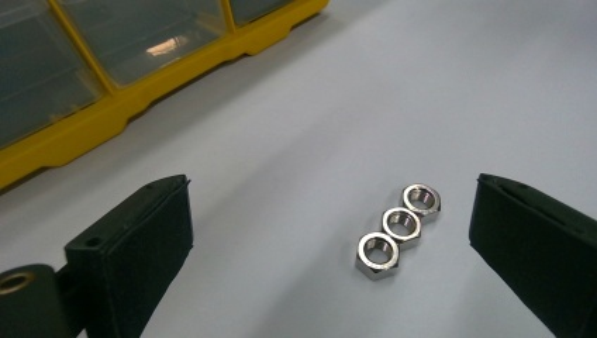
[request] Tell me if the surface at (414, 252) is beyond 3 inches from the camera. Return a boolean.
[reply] True
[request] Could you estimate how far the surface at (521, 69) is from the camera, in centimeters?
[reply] ~26 centimeters.
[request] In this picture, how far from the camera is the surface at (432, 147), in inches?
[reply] ~8 inches.
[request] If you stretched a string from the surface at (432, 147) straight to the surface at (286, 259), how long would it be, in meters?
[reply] ~0.13 meters.
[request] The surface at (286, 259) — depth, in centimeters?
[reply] ~17 centimeters.
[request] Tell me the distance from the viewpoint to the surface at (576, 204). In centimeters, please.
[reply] ~18 centimeters.
